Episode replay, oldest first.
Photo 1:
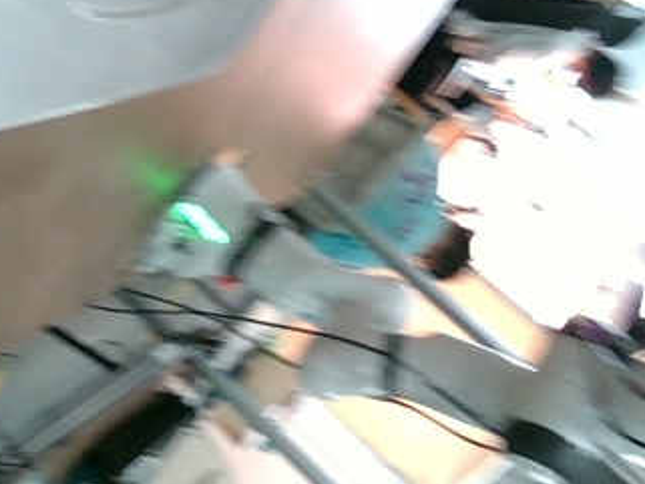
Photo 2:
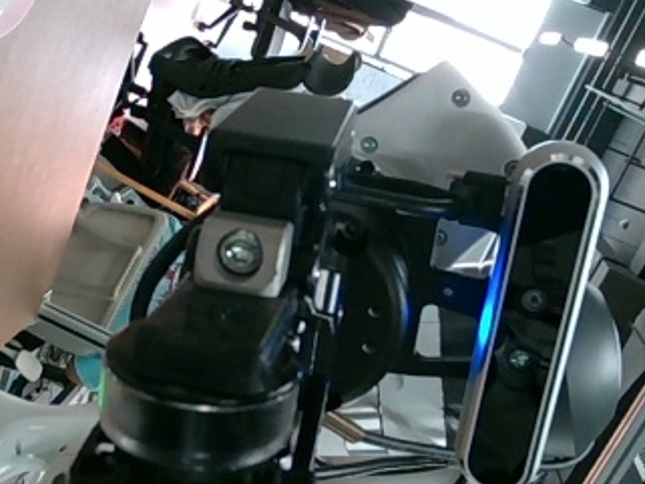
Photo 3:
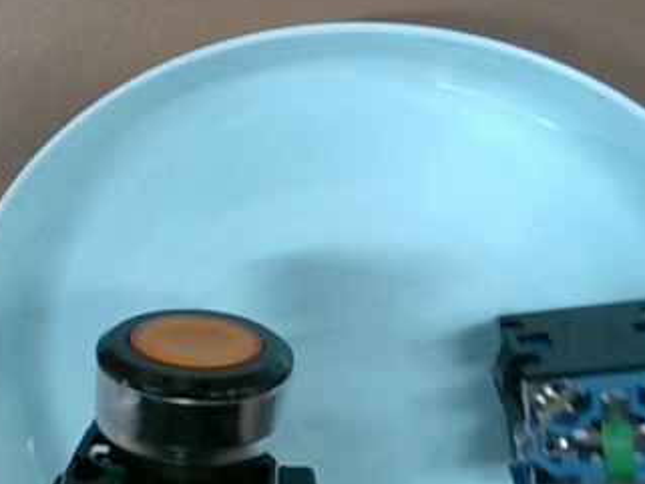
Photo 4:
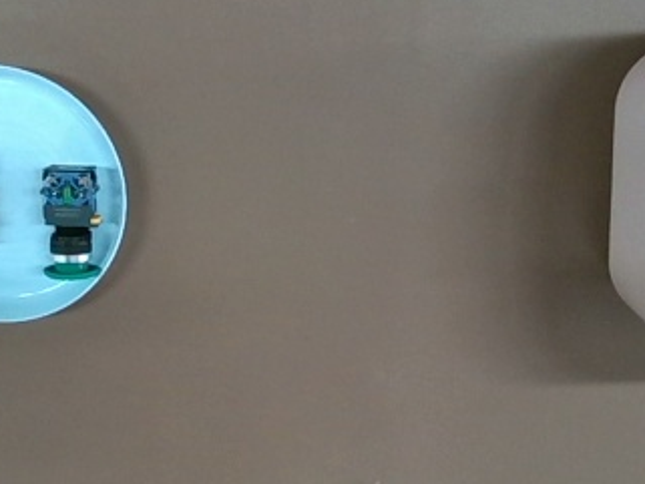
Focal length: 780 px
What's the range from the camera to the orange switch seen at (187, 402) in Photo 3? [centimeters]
12.7 centimetres

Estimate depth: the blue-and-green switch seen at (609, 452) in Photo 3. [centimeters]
15.6 centimetres

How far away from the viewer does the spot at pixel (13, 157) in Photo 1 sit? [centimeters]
73.2 centimetres

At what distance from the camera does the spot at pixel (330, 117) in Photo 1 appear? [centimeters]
152.6 centimetres

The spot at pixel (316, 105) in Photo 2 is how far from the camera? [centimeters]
20.1 centimetres

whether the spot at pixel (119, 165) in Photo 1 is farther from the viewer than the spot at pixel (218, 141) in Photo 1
nope

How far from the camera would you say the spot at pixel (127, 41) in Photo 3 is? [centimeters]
16.3 centimetres

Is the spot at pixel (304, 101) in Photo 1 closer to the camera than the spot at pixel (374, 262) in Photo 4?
nope

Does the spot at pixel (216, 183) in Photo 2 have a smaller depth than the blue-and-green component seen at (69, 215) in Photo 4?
yep

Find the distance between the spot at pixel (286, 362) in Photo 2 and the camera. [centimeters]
14.5 centimetres

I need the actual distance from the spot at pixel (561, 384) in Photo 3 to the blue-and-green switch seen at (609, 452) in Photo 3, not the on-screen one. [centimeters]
1.7 centimetres

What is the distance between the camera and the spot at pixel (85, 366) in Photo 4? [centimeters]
58.1 centimetres

